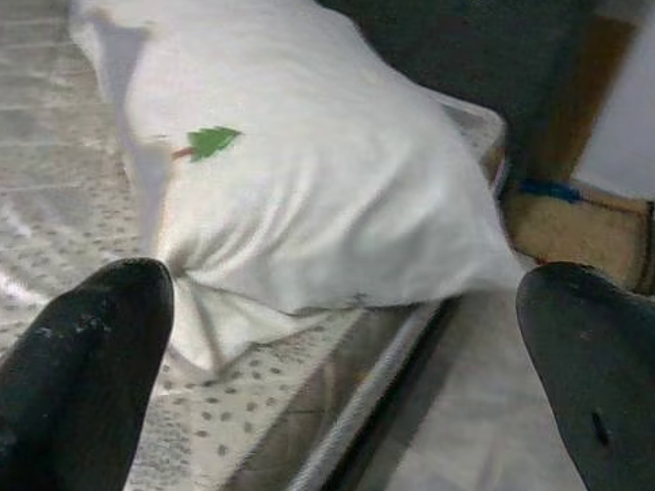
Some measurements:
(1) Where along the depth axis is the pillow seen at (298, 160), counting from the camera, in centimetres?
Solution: 46.5 centimetres
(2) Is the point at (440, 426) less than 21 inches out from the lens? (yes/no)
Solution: no
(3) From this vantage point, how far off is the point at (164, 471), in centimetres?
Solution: 39.8 centimetres
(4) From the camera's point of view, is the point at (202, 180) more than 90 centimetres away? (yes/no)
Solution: no
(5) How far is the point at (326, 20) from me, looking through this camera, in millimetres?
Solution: 628 millimetres
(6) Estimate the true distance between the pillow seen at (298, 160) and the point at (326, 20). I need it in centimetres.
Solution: 24.7 centimetres
